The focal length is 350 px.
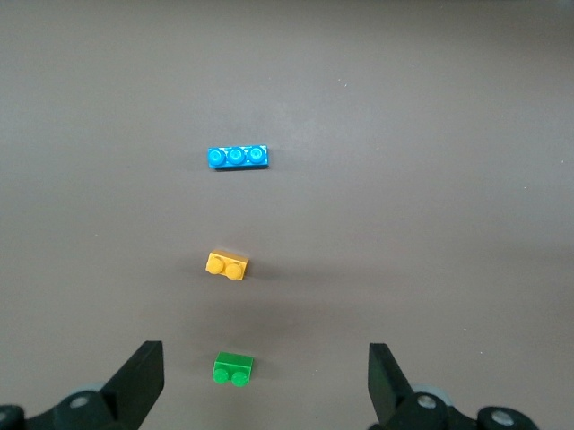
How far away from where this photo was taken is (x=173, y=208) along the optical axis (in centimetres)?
59.9

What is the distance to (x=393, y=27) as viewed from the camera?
1.885ft

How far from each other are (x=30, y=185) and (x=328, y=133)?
20.48 inches

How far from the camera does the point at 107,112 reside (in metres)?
0.582

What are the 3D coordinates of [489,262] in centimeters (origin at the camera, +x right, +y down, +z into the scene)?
(35.5, 7.9, 61.4)

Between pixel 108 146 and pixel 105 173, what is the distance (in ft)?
0.152

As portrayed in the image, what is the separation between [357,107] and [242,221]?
27.5 centimetres

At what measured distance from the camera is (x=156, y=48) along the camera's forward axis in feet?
1.880

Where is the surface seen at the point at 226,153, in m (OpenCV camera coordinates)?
(-0.099, -0.102, 0.545)

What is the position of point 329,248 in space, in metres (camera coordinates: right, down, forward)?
(0.070, 0.052, 0.609)

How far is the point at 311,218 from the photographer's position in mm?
604

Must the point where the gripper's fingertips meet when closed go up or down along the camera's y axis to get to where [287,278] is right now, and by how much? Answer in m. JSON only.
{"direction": "down", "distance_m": 0.042}

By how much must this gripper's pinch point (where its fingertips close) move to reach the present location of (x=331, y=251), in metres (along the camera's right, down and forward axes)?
(0.083, -0.005, 0.445)

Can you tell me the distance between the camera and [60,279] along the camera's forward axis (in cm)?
60.8

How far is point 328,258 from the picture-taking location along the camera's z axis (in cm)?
61.0

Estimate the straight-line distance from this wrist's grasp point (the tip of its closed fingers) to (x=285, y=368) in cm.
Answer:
50.9

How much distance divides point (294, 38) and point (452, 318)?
0.560 m

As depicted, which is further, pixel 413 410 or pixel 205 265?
pixel 205 265

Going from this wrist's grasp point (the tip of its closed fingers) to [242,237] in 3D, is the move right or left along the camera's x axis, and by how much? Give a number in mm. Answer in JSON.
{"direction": "left", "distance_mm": 72}

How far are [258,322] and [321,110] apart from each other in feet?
1.261

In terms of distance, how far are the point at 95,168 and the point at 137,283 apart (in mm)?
211

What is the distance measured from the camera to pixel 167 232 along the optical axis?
603 mm

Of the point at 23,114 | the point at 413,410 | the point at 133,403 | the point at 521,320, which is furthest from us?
the point at 521,320

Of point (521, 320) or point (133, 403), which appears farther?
point (521, 320)

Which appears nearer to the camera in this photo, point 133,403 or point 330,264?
point 133,403

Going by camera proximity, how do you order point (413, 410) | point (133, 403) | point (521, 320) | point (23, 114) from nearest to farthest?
point (413, 410) < point (133, 403) < point (23, 114) < point (521, 320)

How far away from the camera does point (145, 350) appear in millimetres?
184
